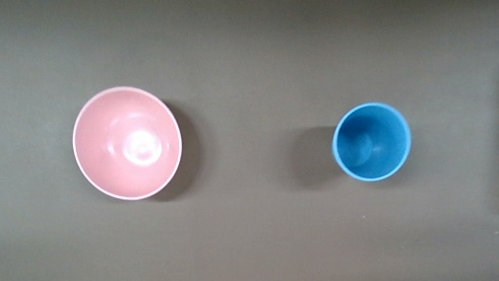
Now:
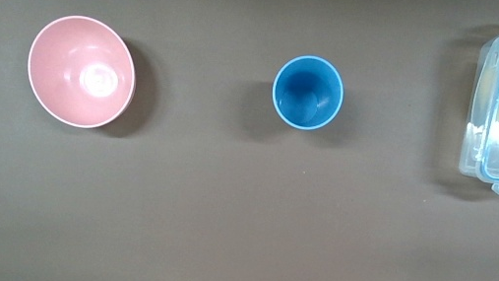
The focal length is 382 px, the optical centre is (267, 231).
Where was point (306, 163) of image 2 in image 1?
[365, 206]
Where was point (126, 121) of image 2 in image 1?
[173, 184]
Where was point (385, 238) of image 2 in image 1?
[457, 276]
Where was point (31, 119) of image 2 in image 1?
[78, 192]
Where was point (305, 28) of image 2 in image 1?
[351, 66]
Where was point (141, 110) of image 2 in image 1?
[187, 171]
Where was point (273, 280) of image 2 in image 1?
out of view
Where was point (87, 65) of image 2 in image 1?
[130, 134]
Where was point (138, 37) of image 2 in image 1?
[178, 98]
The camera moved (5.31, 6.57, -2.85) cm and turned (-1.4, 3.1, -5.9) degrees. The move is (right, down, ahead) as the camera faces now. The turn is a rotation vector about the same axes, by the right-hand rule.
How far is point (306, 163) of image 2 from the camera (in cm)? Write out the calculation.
In image 1: (365, 206)
Lens distortion: small
Without the rotation = (365, 206) rotated by (1.4, -3.1, 5.9) degrees = (346, 206)
Parallax in y = 206 − 163 = 43 px
Pixels from centre = 206 − 231 = -25 px
Depth = (focal length × move down − pixels from centre × move ahead) ÷ parallax = (382 × 6.57 − (-25) × (-2.85)) ÷ 43 = (2509.74 − 71.25) ÷ 43 = 2438.49 ÷ 43 = 56.7 cm
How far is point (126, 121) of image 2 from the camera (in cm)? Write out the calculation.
In image 1: (173, 184)
Lens distortion: small
Without the rotation = (173, 184) rotated by (1.4, -3.1, 5.9) degrees = (156, 163)
Parallax in y = 163 − 121 = 42 px
Pixels from centre = 163 − 231 = -68 px
Depth = (focal length × move down − pixels from centre × move ahead) ÷ parallax = (382 × 6.57 − (-68) × (-2.85)) ÷ 42 = (2509.74 − 193.8) ÷ 42 = 2315.94 ÷ 42 = 55.1 cm
